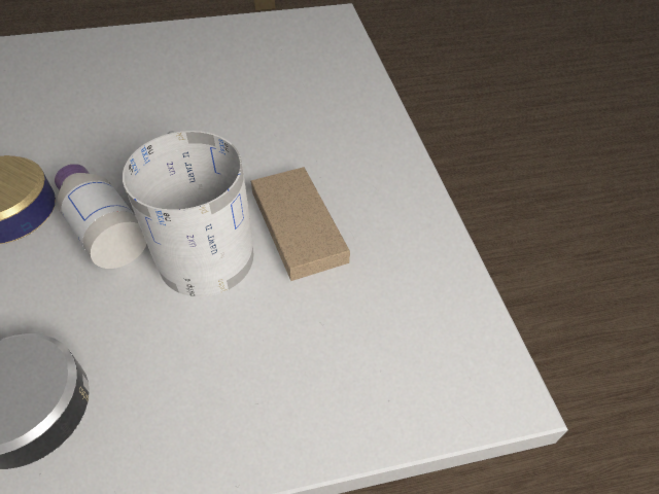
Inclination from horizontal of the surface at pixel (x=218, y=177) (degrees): 90
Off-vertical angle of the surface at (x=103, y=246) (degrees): 0
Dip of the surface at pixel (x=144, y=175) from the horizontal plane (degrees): 90
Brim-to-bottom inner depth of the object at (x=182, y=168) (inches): 3.8
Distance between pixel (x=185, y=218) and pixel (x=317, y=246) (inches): 4.9
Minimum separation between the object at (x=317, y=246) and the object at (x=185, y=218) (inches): 0.7
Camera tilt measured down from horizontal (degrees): 51
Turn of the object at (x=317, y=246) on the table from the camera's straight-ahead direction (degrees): 23
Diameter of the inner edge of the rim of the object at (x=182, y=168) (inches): 3.2
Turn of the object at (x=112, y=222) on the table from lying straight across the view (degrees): 51
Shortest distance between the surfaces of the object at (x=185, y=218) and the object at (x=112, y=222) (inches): 0.2
